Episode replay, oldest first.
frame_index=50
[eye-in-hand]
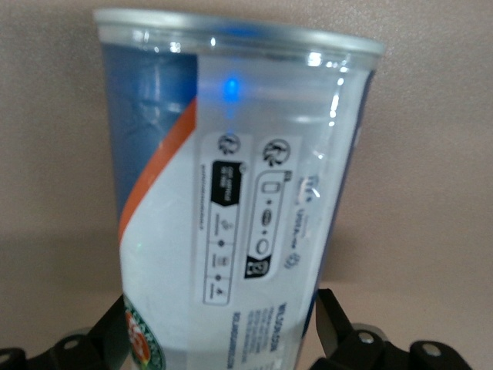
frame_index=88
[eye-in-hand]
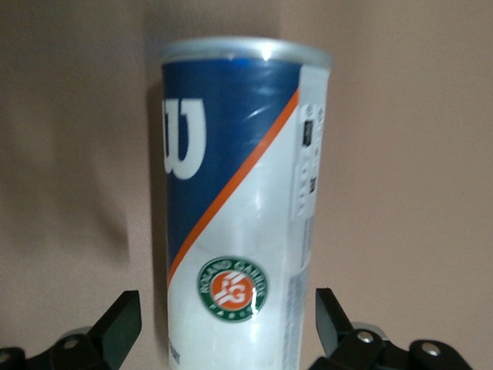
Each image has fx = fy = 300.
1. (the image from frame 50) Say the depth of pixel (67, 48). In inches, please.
4.6
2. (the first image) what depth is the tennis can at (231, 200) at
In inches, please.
3.1
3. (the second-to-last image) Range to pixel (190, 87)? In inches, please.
2.7
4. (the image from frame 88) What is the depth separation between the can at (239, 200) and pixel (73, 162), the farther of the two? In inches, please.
1.3
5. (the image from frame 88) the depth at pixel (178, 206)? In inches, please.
5.3
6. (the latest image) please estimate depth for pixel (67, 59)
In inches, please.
5.8
